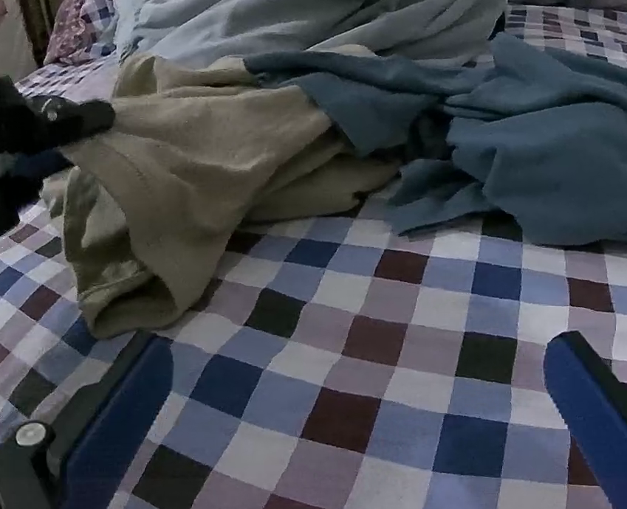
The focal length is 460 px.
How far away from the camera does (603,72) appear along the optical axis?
25.9 centimetres

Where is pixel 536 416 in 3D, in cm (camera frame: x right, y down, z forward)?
(8.6, 6.7, 15.7)

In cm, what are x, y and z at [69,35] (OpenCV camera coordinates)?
(-56.7, -47.0, 83.0)

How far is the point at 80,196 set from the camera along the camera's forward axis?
23.8 cm

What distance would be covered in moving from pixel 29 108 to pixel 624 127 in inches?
12.27

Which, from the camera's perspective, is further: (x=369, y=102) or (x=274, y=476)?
(x=369, y=102)

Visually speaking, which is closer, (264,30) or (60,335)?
(60,335)

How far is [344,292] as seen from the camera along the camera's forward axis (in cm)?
22.7

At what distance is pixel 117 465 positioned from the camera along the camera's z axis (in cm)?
8.2

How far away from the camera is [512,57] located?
25.6 cm

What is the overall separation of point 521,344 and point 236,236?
0.17 meters

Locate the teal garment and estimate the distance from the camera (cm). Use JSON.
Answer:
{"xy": [614, 149], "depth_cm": 20.5}

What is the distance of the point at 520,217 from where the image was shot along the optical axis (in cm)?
23.4

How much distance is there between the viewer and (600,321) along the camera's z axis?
188 mm

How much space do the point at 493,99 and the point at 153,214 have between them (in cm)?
20.4

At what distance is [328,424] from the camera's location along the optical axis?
0.17 metres

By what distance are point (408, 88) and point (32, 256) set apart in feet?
0.96

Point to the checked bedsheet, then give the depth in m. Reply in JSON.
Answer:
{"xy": [406, 401], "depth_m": 0.172}

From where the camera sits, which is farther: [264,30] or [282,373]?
[264,30]
